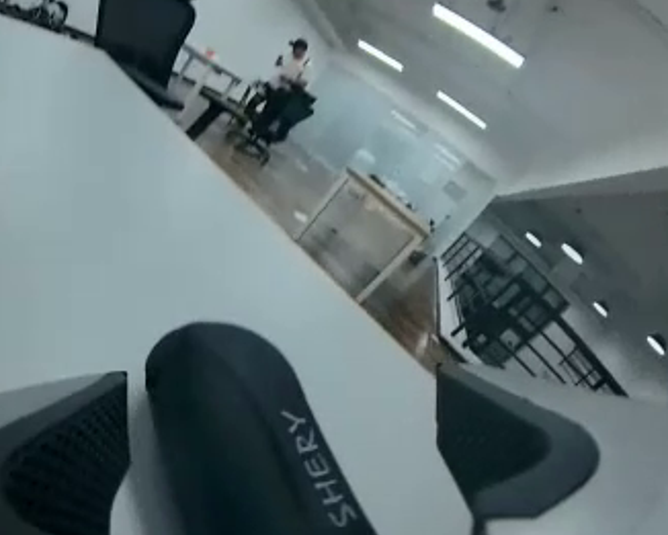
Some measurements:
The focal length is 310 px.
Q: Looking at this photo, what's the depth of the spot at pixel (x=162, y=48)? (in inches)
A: 37.0 in.
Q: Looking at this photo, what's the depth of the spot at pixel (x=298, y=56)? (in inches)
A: 139.4 in.
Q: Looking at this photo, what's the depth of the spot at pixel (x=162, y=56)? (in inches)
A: 38.1 in.
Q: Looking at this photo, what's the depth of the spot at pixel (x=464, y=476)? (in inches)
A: 3.1 in.
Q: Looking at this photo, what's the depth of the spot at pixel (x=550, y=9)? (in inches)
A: 88.4 in.
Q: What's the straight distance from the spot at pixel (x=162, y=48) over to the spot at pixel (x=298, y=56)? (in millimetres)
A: 3253 mm.
